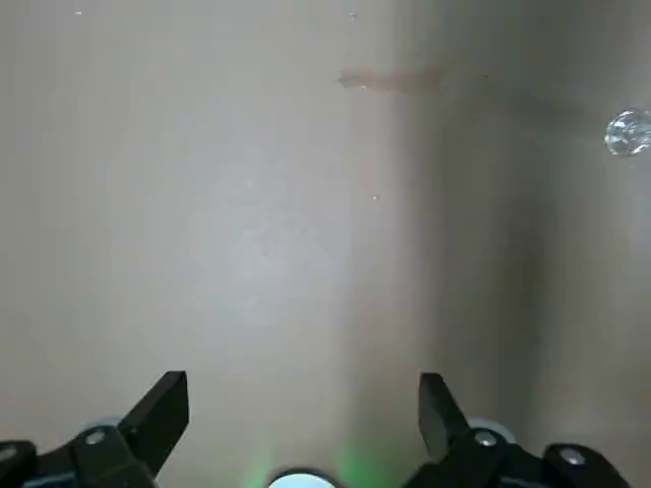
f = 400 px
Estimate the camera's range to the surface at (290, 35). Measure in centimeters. 51.0 centimeters.
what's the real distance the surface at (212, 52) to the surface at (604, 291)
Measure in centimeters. 66.0 centimeters.
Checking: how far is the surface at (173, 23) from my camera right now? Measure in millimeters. 511 millimeters.
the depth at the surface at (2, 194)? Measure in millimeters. 581 millimeters.
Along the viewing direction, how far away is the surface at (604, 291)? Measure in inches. 23.2 inches.
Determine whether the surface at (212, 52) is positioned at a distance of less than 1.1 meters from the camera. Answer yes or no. Yes.
